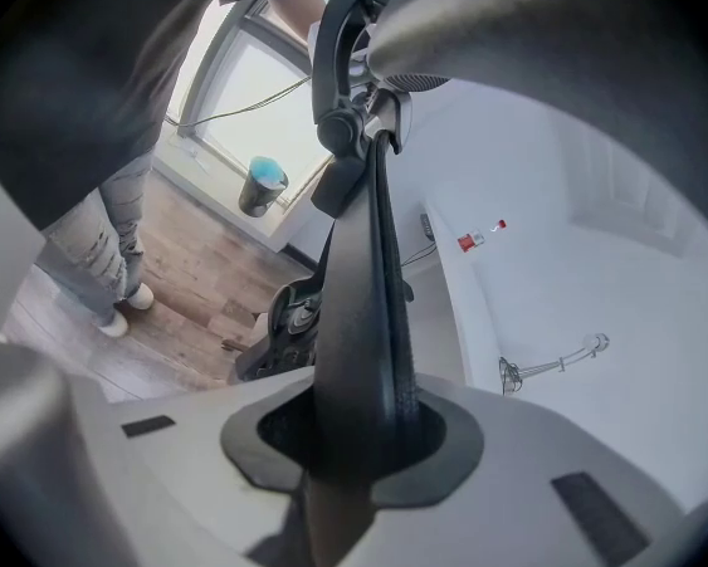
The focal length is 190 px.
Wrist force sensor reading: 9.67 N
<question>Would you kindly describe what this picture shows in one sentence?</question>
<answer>A wide-angle view past a black jointed device shows a person in ripped light jeans, a dark container with something bright blue at its top, and pale walls.</answer>
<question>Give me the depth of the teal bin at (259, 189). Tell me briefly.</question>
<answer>About 888 mm from the camera.</answer>
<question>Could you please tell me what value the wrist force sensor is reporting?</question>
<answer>The wrist force sensor is reporting 9.67 N.</answer>
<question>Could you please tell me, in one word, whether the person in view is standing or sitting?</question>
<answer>Standing</answer>
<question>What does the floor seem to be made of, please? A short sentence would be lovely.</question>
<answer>The floor seems to be made of wooden planks.</answer>
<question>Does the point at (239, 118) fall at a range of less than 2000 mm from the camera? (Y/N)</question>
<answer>Y.</answer>
